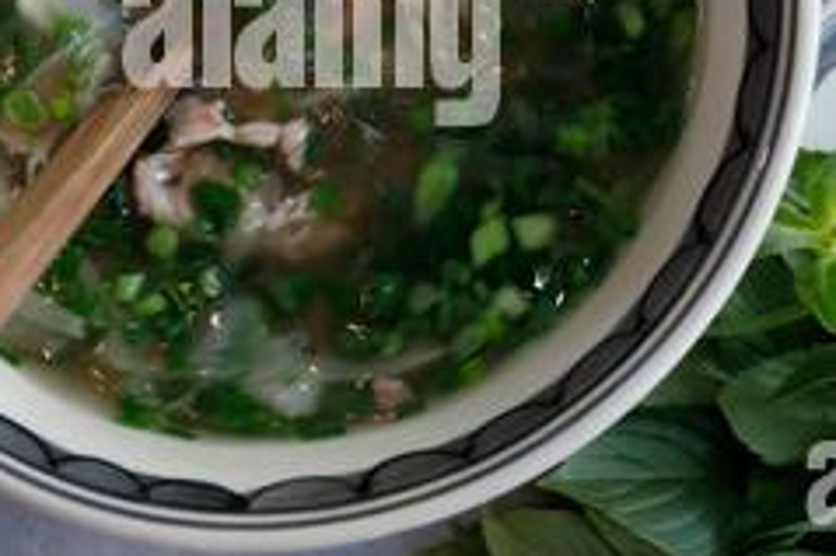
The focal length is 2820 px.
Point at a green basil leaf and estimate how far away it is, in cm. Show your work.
Position in the image: (662, 484)
Edges: (575, 456), (736, 508)
Apparent size = √((736 - 575)² + (508 - 456)²) = 169 px
Actual size ≈ 3.5 cm
Distance = focal length · actual size / apparent size = 2820 · 3.5 / 169 = 58.4 cm
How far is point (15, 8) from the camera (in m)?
0.573
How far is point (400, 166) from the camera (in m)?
0.567
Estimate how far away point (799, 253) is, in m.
0.569
